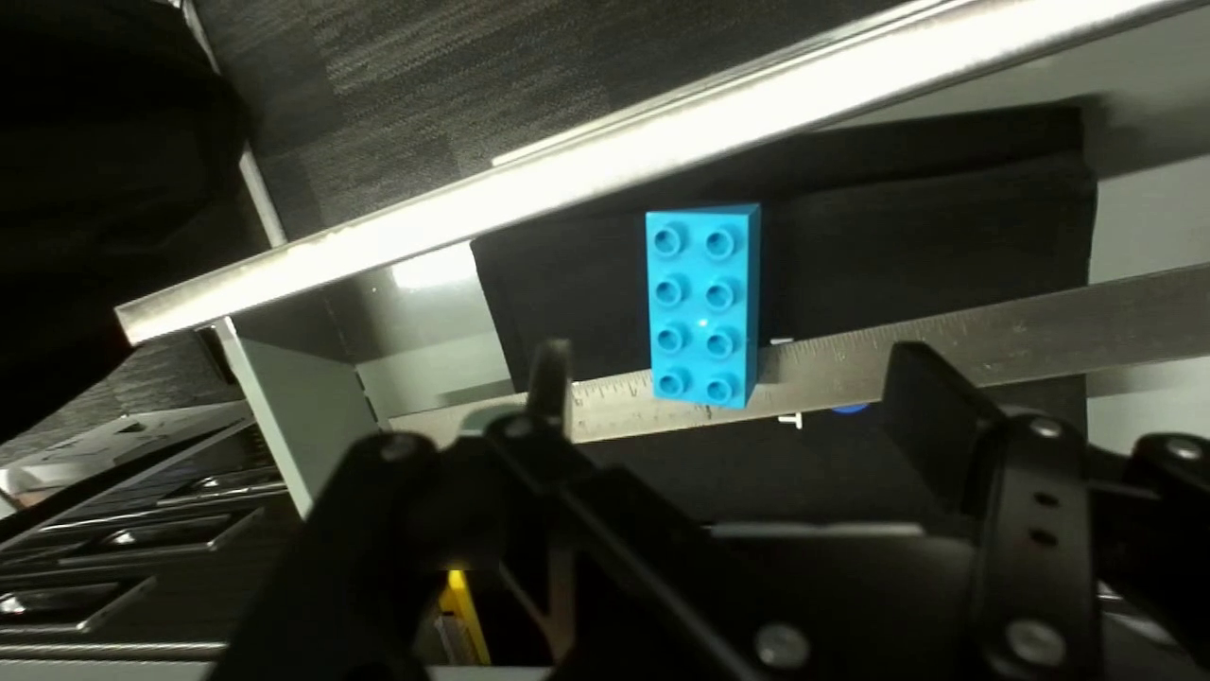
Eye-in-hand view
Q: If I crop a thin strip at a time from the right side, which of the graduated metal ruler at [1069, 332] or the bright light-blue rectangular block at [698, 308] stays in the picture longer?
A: The bright light-blue rectangular block
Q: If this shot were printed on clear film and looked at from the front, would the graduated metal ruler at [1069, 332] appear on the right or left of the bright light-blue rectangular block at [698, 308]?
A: Right
